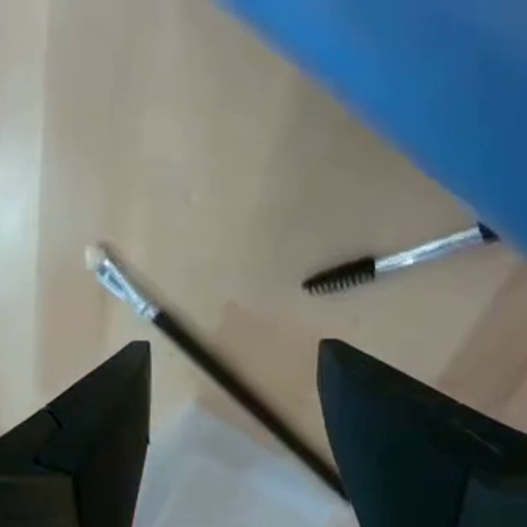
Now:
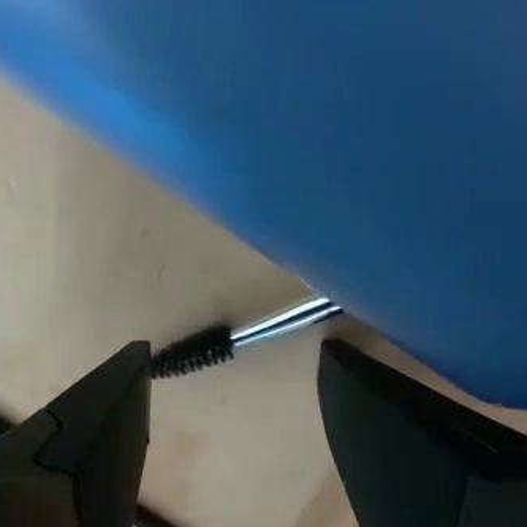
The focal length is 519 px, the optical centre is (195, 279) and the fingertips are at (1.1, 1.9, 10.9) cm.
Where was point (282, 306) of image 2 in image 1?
[427, 240]
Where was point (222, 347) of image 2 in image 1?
[366, 272]
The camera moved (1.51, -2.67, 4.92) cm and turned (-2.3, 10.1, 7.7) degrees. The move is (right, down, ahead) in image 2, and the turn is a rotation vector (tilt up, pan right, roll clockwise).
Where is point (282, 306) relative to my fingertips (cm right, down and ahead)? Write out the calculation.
Same point in image 1: (427, 240)
Lens distortion: small
Without the rotation = (427, 240) rotated by (2.3, -10.1, -7.7) degrees = (317, 199)
Parallax in y = 199 − 306 = -107 px
Pixels from centre = 199 − 279 = -80 px
Depth = (focal length × move down − pixels from centre × move ahead) ÷ parallax = (519 × (-2.67) − (-80) × 4.92) ÷ (-107) = (-1385.73 − (-393.6)) ÷ (-107) = -992.13 ÷ (-107) = 9.3 cm
Right of the camera = (x − centre x) × depth ÷ focal length = (282 − 195) × 9.3 ÷ 519 = 1.6 cm
Down from the camera = (y − centre y) × depth ÷ focal length = (306 − 279) × 9.3 ÷ 519 = 0.5 cm
Offset = (right, down, depth) − fingertips = (1.6, 0.5, 9.3) − (1.1, 1.9, 10.9) = (0.5, -1.4, -1.6) cm
Between the fingers? no
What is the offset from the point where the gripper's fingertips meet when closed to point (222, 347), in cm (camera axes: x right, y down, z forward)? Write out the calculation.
Same point in image 1: (366, 272)
Lens distortion: small
Without the rotation = (366, 272) rotated by (2.3, -10.1, -7.7) degrees = (266, 236)
Parallax in y = 236 − 347 = -111 px
Pixels from centre = 236 − 279 = -43 px
Depth = (focal length × move down − pixels from centre × move ahead) ÷ parallax = (519 × (-2.67) − (-43) × 4.92) ÷ (-111) = (-1385.73 − (-211.56)) ÷ (-111) = -1174.17 ÷ (-111) = 10.6 cm
Right of the camera = (x − centre x) × depth ÷ focal length = (222 − 195) × 10.6 ÷ 519 = 0.6 cm
Down from the camera = (y − centre y) × depth ÷ focal length = (347 − 279) × 10.6 ÷ 519 = 1.4 cm
Offset = (right, down, depth) − fingertips = (0.6, 1.4, 10.6) − (1.1, 1.9, 10.9) = (-0.5, -0.5, -0.3) cm
Between the fingers? yes
